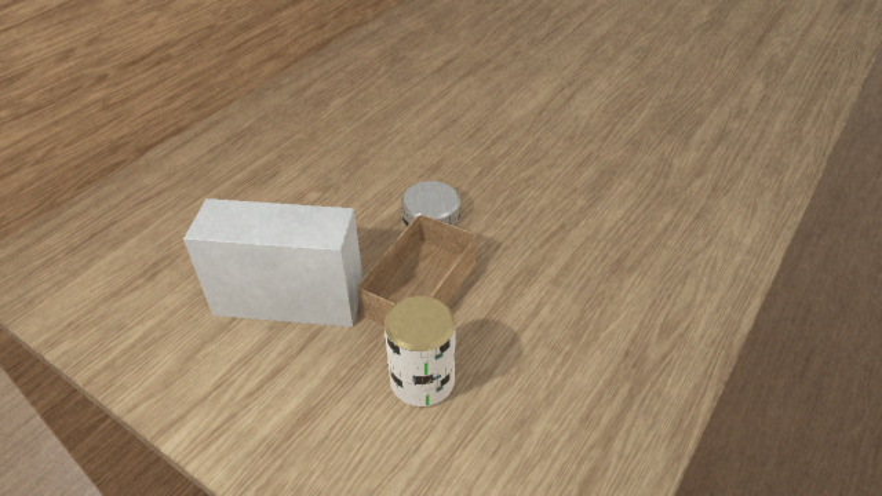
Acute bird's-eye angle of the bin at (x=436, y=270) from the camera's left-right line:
61 degrees
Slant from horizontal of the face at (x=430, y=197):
0 degrees
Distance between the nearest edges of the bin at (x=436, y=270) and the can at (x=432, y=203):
1.2 cm
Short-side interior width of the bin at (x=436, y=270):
8.5 cm
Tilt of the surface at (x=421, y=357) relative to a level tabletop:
89 degrees
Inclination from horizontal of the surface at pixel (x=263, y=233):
0 degrees
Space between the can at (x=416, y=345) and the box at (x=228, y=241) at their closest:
8.2 cm
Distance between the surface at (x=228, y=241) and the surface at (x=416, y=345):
24.9 cm
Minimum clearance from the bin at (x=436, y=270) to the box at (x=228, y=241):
0.5 cm
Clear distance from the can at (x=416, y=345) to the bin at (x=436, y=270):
2.3 cm
